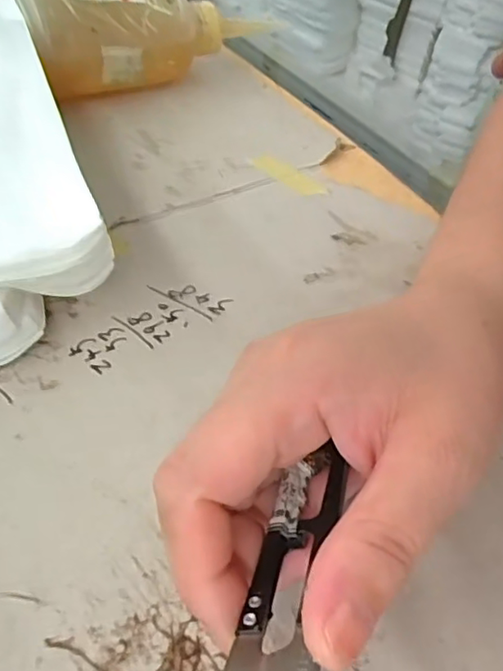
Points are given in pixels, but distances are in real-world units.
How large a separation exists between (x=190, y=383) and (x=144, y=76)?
0.755ft

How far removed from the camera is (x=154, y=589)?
0.184 metres

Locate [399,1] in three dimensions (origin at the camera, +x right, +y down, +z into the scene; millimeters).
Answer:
(374, -837, 1517)

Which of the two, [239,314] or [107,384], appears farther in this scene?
[239,314]

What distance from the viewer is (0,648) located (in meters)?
0.173

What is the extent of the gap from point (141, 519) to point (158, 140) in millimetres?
236

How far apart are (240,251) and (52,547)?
157 mm

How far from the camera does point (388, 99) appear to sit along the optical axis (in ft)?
5.267

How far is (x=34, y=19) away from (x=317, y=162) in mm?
167

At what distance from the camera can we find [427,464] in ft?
0.475

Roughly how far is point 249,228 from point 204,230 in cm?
2.2

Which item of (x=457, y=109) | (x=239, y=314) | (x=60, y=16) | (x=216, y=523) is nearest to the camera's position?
(x=216, y=523)

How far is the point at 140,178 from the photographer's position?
0.328 metres

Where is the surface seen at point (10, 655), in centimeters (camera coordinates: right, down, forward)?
(-6.8, 9.0, 17.1)

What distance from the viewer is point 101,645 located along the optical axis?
0.566 feet

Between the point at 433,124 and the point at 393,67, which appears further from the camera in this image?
the point at 393,67

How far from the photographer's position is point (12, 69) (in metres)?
0.315

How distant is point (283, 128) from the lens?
37.4 cm

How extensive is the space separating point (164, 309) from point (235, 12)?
1979 millimetres

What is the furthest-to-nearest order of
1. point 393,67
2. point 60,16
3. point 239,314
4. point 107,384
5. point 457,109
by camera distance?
point 393,67
point 457,109
point 60,16
point 239,314
point 107,384

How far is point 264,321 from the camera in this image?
10.23 inches

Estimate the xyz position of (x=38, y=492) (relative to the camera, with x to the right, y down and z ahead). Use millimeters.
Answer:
(-71, 53, 206)

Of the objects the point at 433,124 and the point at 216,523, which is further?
the point at 433,124
